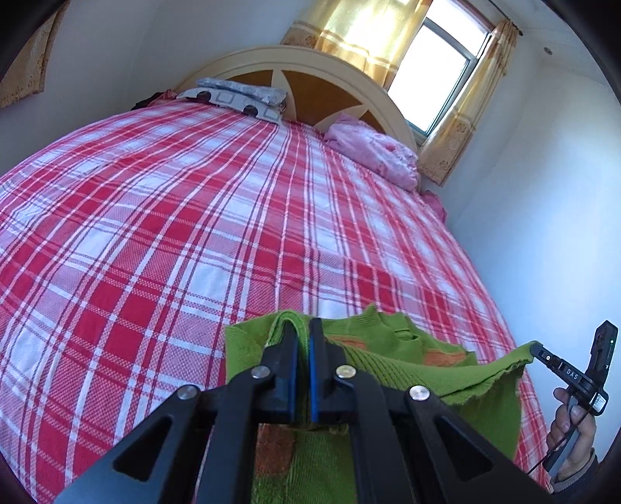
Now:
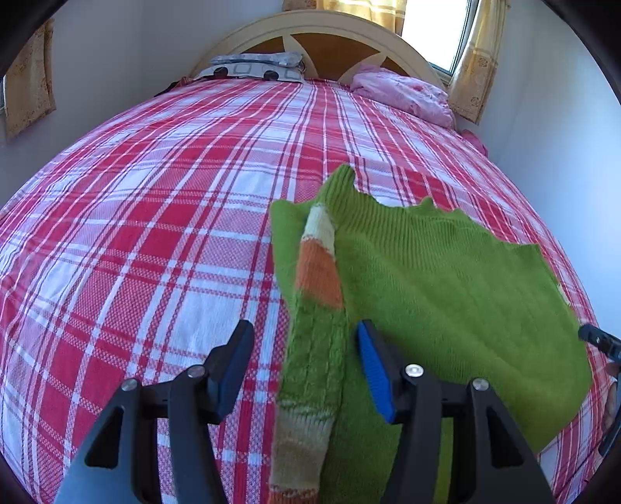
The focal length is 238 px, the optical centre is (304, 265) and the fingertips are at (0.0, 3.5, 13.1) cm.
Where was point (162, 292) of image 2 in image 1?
[130, 396]
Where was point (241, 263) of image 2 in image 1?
[197, 377]
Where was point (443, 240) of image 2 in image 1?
[382, 351]
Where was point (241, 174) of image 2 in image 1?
[199, 267]
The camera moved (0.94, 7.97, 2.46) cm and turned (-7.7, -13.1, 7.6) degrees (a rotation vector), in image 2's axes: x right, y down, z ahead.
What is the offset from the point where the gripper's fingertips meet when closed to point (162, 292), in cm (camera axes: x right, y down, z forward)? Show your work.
Match in image 1: (130, 396)
Lens distortion: too large to triangulate
Depth by eye: about 14.2 cm
Right of the camera: about -9.8 cm
Down from the camera: about 1.9 cm
Offset = (right, down, depth) - fingertips = (-9.8, 1.9, 14.2) - (0.0, 3.5, 13.1) = (-9.8, -1.6, 1.1) cm
Would closing now pinch that exact spot? no
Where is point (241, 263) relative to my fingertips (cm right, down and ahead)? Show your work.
Match in image 1: (197, 377)
Lens distortion: too large to triangulate
Depth by eye: about 16.9 cm
Right of the camera = (x - centre x) * depth / focal length = (241 - 304) * 16.9 / 238 = -4.5 cm
Down from the camera = (y - centre y) * depth / focal length = (263 - 265) * 16.9 / 238 = -0.1 cm
Offset = (right, down, depth) - fingertips = (-4.5, -0.1, 16.9) - (0.0, 3.5, 13.1) = (-4.5, -3.6, 3.8) cm
Would closing now pinch that exact spot? no
